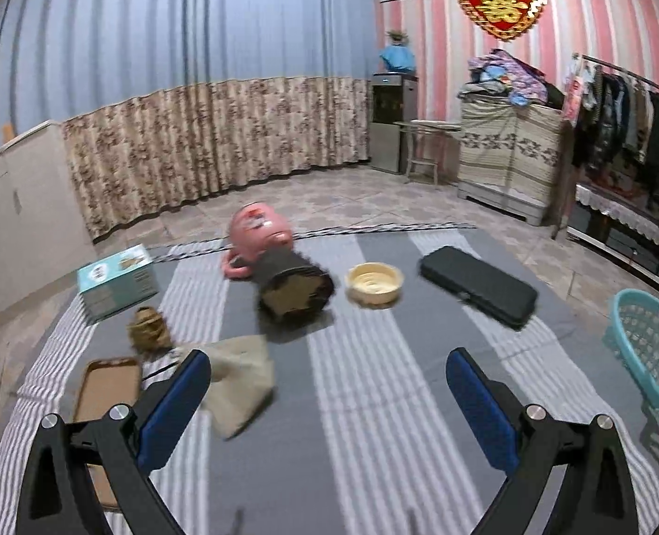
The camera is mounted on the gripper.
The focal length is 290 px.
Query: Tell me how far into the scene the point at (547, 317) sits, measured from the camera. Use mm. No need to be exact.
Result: 272
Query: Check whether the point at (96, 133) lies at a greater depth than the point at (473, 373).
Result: Yes
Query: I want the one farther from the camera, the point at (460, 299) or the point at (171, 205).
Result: point at (171, 205)
